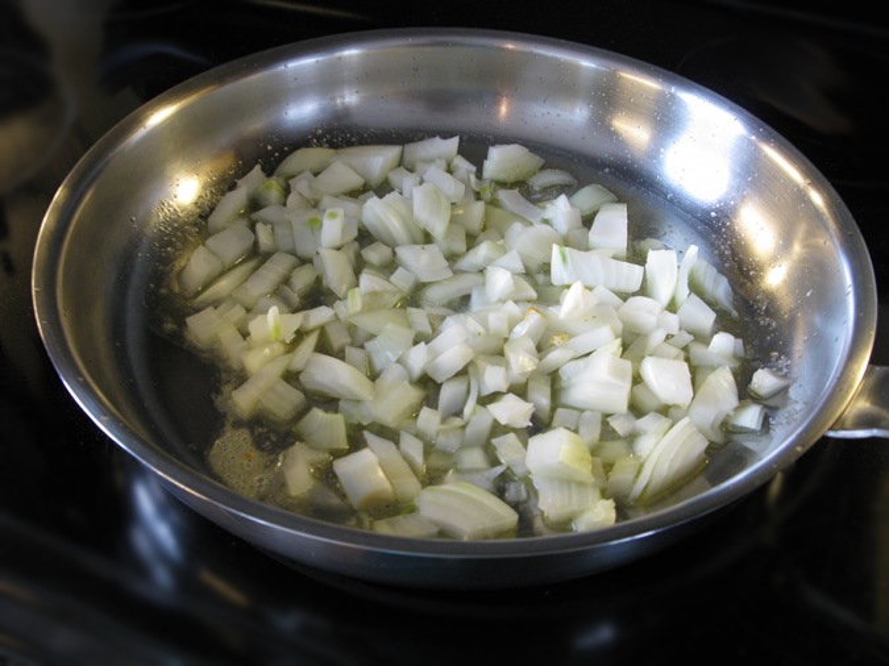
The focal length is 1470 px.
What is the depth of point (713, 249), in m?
0.530
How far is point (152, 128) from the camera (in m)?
0.512
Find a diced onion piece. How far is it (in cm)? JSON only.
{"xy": [466, 511], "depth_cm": 42.6}
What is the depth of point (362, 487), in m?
0.437
